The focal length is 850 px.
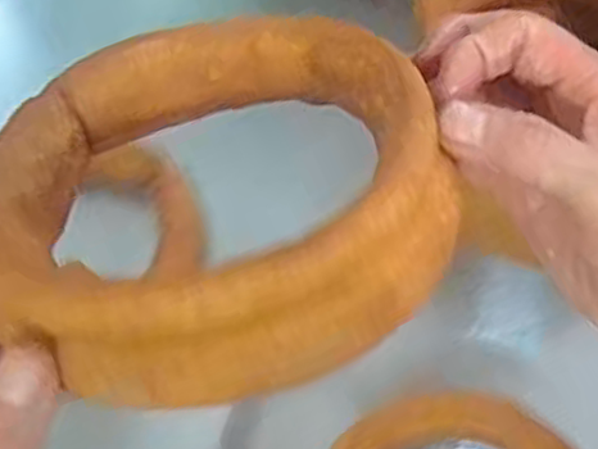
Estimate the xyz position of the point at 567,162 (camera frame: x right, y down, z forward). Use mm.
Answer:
(77, -18, 240)

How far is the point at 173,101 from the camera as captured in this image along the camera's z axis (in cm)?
32.9

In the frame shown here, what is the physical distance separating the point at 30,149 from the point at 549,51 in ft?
0.579

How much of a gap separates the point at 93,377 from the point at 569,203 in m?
0.141

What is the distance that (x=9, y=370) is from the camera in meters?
0.225

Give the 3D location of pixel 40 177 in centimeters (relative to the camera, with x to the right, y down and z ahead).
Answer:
(-8.6, -1.6, 28.7)

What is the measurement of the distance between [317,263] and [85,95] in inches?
5.83

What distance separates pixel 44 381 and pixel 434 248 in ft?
0.358

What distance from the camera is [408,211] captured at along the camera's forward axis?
0.736 ft

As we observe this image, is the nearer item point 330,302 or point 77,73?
point 330,302

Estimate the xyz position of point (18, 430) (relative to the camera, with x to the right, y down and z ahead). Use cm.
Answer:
(-7.2, 5.2, 22.6)

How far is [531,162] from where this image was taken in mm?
244

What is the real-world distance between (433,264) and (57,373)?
0.104m

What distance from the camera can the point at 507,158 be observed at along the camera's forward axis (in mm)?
245

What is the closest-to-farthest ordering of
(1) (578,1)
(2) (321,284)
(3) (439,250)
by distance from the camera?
(2) (321,284) → (3) (439,250) → (1) (578,1)

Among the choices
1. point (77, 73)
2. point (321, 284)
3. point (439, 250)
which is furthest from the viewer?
point (77, 73)

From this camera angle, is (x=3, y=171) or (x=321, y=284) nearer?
(x=321, y=284)

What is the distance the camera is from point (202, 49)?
0.322m

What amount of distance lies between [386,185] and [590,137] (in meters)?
0.084

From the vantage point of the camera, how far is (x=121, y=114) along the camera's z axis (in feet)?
1.073

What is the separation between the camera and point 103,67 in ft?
1.046

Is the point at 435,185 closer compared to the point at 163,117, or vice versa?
the point at 435,185

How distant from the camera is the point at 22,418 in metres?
0.226
